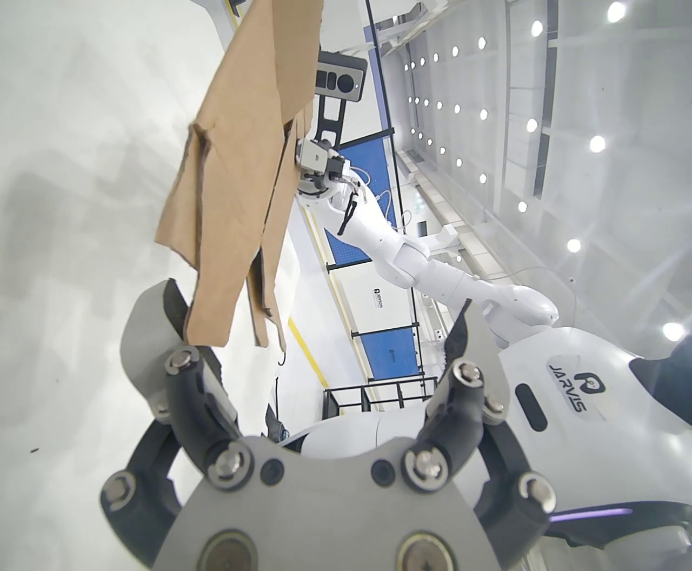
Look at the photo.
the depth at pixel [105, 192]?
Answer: 21.9 centimetres
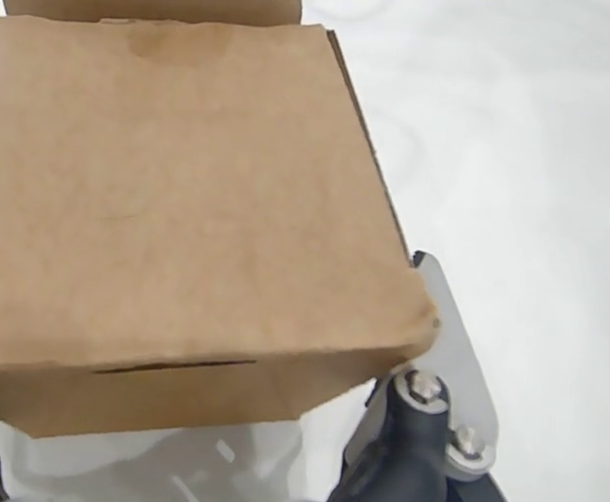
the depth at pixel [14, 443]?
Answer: 11.8 centimetres
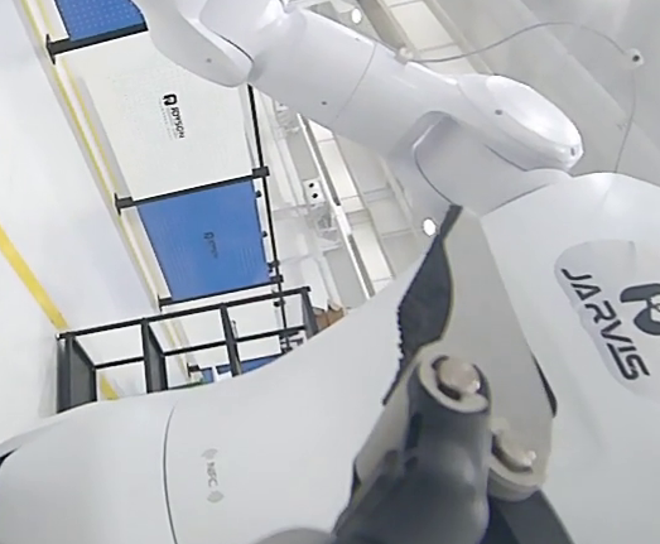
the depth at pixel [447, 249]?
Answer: 11.8 centimetres
